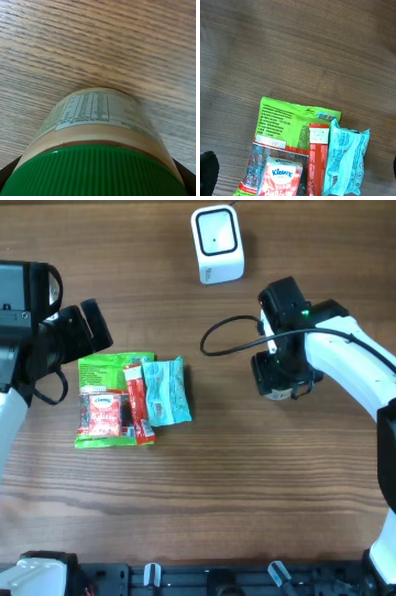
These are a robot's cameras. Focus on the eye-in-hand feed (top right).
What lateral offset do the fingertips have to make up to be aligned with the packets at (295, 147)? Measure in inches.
It comes to 0.7 in to the left.
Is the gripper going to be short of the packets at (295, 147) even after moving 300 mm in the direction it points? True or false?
False
